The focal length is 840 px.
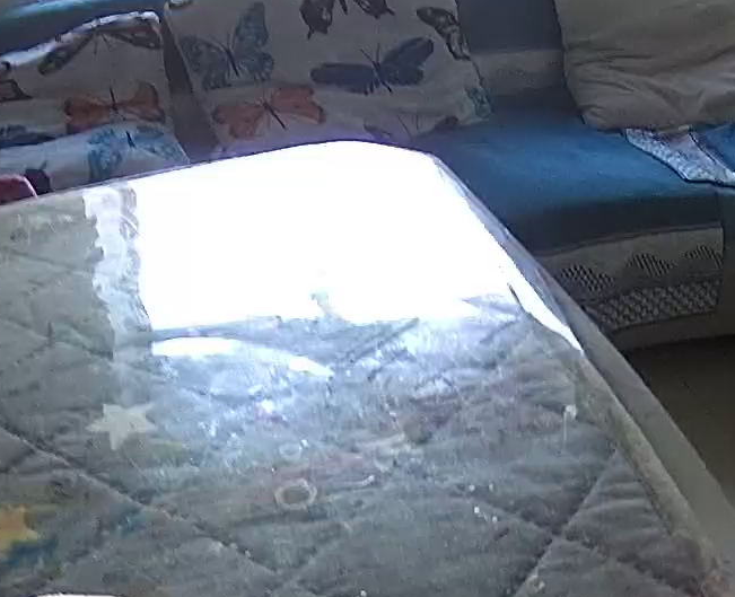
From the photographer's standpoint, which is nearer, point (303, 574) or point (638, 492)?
point (303, 574)

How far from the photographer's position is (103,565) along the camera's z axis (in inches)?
8.35

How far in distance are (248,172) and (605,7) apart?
5.306 feet

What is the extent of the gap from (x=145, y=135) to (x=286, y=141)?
0.908ft

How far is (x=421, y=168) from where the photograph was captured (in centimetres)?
48.9

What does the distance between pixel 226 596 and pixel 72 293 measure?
8.36 inches

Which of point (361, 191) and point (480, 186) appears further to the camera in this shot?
point (480, 186)

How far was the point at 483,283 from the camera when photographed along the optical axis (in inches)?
13.91

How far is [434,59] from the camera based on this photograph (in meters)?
1.773

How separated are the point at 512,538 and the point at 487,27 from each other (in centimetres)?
183.0

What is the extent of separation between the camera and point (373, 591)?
0.201 m

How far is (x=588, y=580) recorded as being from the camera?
201 millimetres

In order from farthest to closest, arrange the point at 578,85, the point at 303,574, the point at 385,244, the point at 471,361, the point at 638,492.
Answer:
1. the point at 578,85
2. the point at 385,244
3. the point at 471,361
4. the point at 638,492
5. the point at 303,574

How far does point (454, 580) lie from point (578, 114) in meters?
1.773

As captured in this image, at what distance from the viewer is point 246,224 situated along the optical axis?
0.429 m

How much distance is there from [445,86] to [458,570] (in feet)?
5.468

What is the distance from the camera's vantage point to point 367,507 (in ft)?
0.755

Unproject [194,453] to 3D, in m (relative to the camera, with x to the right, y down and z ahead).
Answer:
(-0.054, 0.048, 0.256)

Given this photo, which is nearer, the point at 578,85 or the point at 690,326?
the point at 690,326

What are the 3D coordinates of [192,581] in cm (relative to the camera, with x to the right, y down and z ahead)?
(-4.5, 7.4, 20.6)

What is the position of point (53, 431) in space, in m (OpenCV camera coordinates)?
(-0.108, 0.044, 0.272)

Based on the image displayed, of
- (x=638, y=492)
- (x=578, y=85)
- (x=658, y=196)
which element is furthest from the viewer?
(x=578, y=85)

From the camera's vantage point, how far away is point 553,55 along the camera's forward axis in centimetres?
193.0
